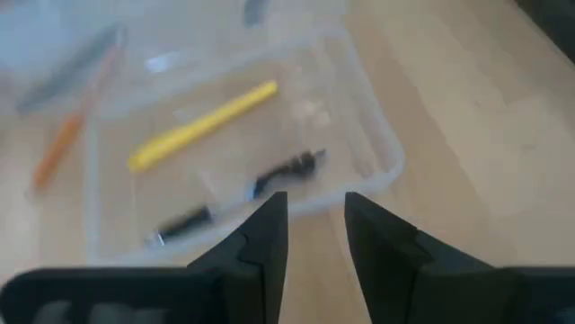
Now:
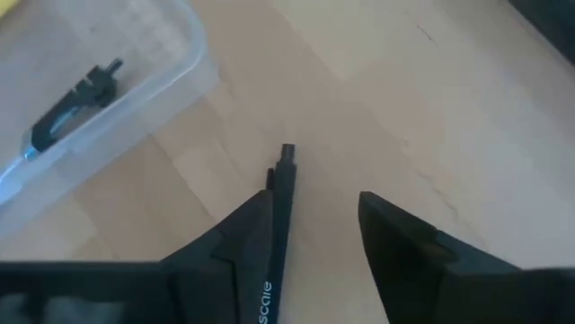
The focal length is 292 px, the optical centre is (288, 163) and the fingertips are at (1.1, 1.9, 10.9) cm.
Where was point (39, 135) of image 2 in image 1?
[258, 187]
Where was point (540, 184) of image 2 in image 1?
out of view
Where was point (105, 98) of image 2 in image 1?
[304, 170]
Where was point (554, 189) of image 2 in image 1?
out of view
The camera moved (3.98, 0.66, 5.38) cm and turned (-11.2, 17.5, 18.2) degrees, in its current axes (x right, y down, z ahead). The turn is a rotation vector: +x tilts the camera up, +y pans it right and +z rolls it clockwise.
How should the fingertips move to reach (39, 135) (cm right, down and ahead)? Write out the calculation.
Same point in image 1: (258, 187)
Lens distortion: small
Without the rotation = (258, 187) rotated by (11.2, -17.5, -18.2) degrees = (164, 154)
Shift in x = 164 − 39 = 125 px
Pixels from centre = 164 − 288 = -124 px
Depth = (focal length × move right − pixels from centre × move ahead) / shift = (292 × 3.98 − (-124) × 5.38) / 125 = (1162.16 − (-667.12)) / 125 = 1829.28 / 125 = 14.6 cm
Right of the camera = (x − centre x) × depth / focal length = (39 − 288) × 14.6 / 292 = -12.5 cm
Down from the camera = (y − centre y) × depth / focal length = (135 − 163) × 14.6 / 292 = -1.4 cm
Offset = (right, down, depth) − fingertips = (-12.5, -1.4, 14.6) − (1.1, 1.9, 10.9) = (-13.6, -3.3, 3.7) cm
Would the fingertips close on that exact spot? no
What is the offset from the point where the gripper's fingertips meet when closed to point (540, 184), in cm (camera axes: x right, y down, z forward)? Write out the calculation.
Same point in image 1: out of view, so can't triangulate
Depth by eye ≈ 14.5 cm
Right of the camera ≈ 12.7 cm
Down from the camera ≈ 1.1 cm
Offset = (right, down, depth) − fingertips = (12.7, 1.1, 14.5) − (1.1, 1.9, 10.9) = (11.6, -0.8, 3.6) cm
Would the fingertips close on that exact spot? no
